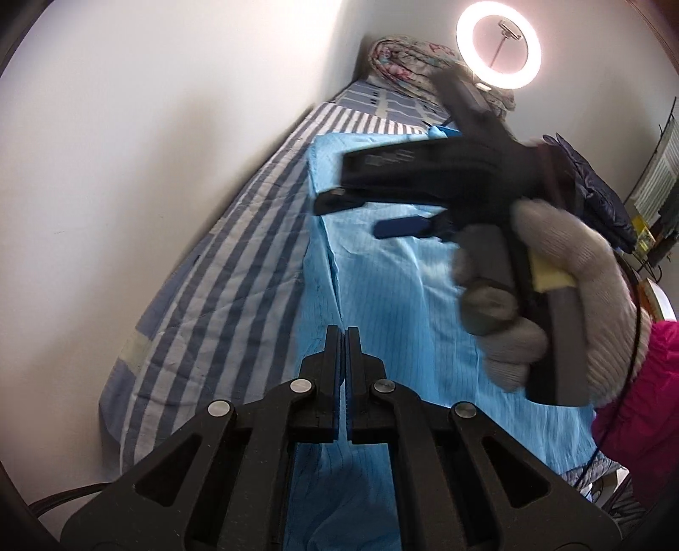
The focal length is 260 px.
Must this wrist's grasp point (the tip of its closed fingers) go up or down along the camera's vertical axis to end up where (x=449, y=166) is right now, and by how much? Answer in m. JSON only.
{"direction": "up", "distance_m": 0.082}

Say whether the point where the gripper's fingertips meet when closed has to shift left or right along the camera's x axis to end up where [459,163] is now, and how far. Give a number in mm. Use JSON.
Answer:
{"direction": "right", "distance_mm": 56}

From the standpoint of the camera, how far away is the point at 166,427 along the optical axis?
12.4 centimetres

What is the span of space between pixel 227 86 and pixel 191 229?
16.2 cm

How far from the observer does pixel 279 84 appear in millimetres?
339

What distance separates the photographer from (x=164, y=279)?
0.21 meters

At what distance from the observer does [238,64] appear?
21.3cm

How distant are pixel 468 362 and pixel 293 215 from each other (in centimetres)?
22.8

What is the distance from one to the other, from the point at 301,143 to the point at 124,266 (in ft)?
1.07

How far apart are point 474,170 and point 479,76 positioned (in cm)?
67.7

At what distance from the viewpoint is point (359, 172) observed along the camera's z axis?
0.458ft

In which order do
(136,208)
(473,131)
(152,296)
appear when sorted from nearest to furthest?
(473,131) < (136,208) < (152,296)

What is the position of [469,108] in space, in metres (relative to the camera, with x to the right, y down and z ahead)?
(0.071, -0.088, 0.113)

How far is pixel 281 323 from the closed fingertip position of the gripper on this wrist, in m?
0.08

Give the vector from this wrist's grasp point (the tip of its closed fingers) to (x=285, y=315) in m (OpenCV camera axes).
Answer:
(-0.045, 0.004, 0.075)

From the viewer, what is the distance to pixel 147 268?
0.595 ft

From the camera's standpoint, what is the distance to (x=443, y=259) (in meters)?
0.27

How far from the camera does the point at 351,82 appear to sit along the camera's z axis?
970 millimetres

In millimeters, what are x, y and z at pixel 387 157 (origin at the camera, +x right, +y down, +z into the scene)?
(24, -59, 131)

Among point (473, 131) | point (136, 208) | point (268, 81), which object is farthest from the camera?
point (268, 81)

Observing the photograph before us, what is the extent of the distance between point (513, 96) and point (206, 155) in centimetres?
137.8

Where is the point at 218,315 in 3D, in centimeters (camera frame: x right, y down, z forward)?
(-9.8, 3.9, 19.1)

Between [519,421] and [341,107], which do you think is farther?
[341,107]

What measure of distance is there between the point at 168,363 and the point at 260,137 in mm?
321

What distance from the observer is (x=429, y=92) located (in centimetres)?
100.3

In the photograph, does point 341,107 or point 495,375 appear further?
point 341,107
